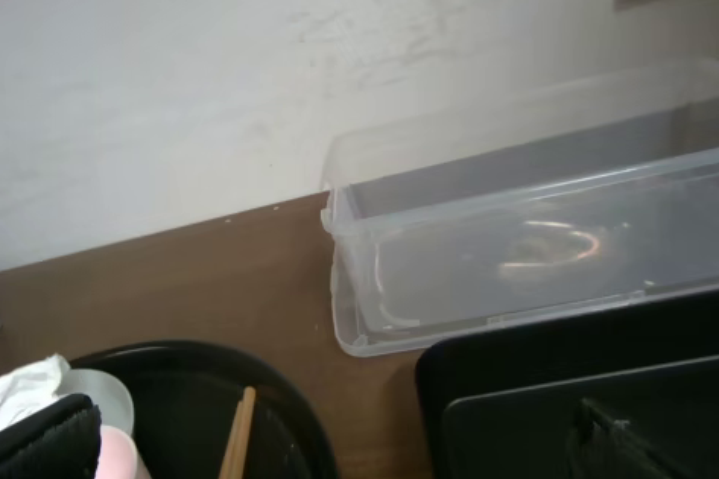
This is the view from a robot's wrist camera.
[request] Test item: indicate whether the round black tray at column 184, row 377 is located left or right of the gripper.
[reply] left
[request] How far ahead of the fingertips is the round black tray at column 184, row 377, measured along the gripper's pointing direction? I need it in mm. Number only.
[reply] 226
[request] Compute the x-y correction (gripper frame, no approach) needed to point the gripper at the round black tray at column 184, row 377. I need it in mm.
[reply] 112 left / 180 down
